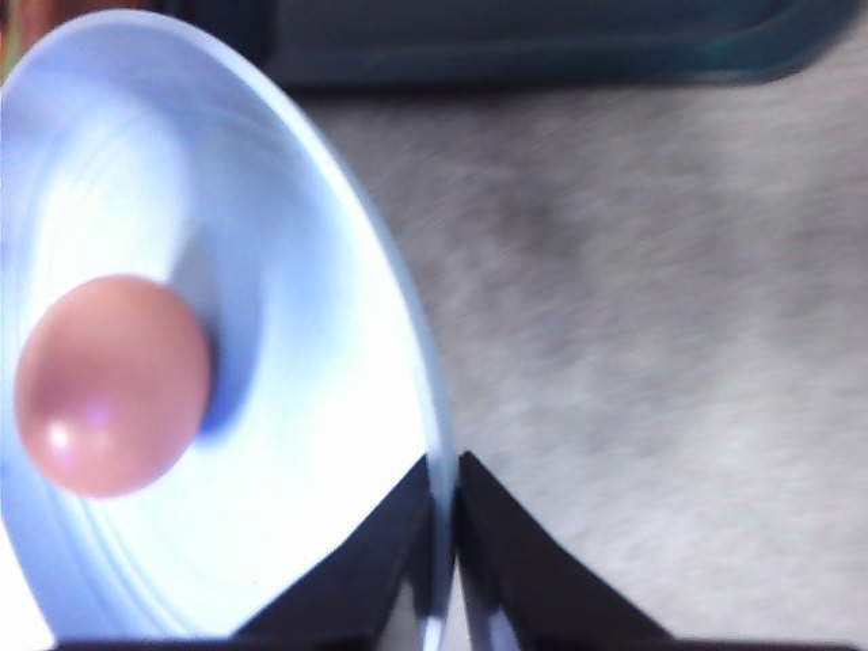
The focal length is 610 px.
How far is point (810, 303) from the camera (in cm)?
14.9
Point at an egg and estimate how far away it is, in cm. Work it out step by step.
Position in the image: (113, 384)
Endpoints: (71, 490), (154, 282)
Apparent size = √((154 − 71)² + (490 − 282)²) = 224 px
Actual size ≈ 5.5 cm
Depth = focal length × actual size ÷ apparent size = 610 × 5.5 ÷ 224 = 15.0 cm
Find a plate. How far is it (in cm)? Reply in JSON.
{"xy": [338, 244], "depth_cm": 13.4}
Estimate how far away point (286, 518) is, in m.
0.158
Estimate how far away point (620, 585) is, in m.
0.182
